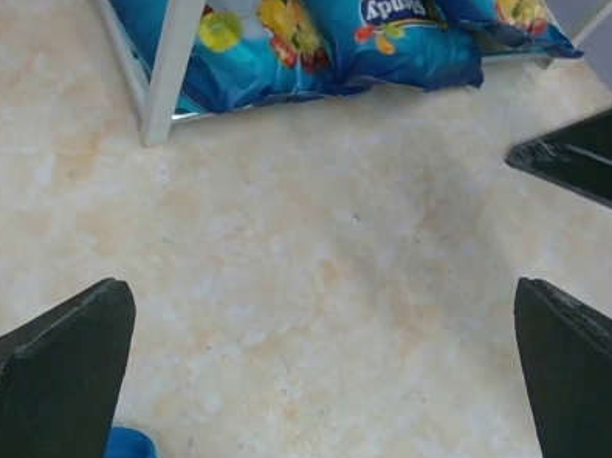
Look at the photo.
Give the depth of the spot at (95, 68) relative to the camera. Give it in inches.
~21.1 in.
Identify whichever of the spot at (248, 75) and the spot at (510, 189) lies farther from the camera.
The spot at (510, 189).
Camera-to-spot at (450, 37) range? Give it in inches.
~22.6 in.
How much distance separates the camera from the spot at (103, 249)? Give it in inches.
~18.8 in.
Would you say the spot at (199, 427) sits under 30 in away from the camera?
Yep.
